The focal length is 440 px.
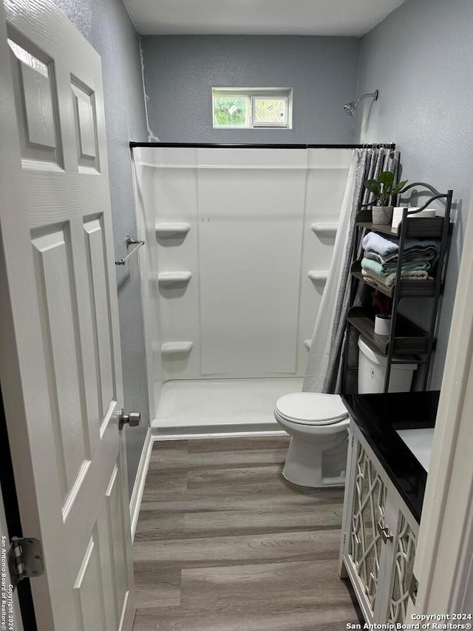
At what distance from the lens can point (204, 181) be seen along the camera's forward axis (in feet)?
10.5

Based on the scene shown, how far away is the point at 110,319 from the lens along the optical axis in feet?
4.21

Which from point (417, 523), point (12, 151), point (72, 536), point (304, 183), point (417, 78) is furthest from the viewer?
point (304, 183)

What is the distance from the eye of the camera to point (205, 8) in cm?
241

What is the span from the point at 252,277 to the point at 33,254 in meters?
2.69

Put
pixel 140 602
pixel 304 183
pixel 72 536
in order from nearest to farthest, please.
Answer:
pixel 72 536 → pixel 140 602 → pixel 304 183

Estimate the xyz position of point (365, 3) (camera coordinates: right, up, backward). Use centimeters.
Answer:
(67, 161, -229)

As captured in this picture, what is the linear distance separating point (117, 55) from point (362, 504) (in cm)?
224

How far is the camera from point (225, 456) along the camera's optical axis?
8.87 ft

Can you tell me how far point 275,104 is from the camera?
3.13m

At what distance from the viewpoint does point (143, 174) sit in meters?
2.76

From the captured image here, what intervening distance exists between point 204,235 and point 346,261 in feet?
3.92

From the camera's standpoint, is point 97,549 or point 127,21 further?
point 127,21

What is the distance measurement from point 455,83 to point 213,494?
222cm

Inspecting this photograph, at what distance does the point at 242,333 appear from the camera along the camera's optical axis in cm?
353

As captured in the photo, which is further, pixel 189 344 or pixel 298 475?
pixel 189 344

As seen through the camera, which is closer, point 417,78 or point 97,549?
point 97,549

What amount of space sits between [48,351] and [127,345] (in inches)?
55.8

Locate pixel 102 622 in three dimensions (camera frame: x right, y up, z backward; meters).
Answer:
(-0.36, -0.83, -1.19)

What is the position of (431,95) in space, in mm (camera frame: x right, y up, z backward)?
(866, 976, -1970)

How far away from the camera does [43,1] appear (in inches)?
30.3

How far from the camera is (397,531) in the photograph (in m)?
1.27

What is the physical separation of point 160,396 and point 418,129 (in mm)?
2374
